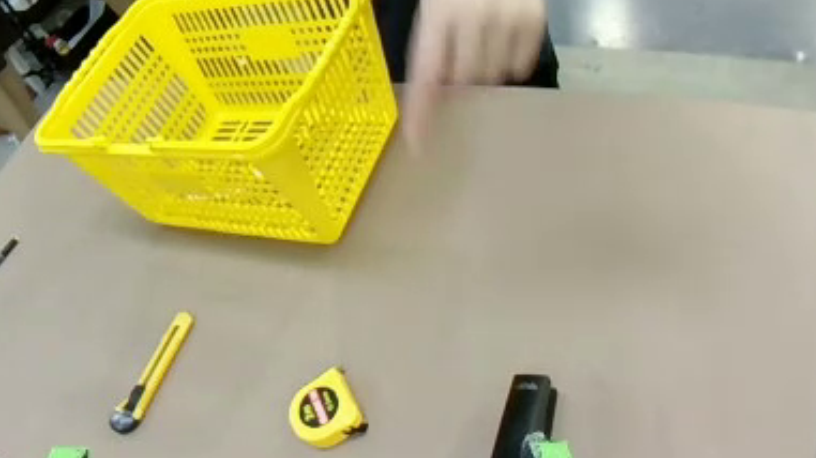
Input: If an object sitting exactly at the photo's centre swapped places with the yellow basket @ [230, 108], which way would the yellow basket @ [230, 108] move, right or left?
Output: right
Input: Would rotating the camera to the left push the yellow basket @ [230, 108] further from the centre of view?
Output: no
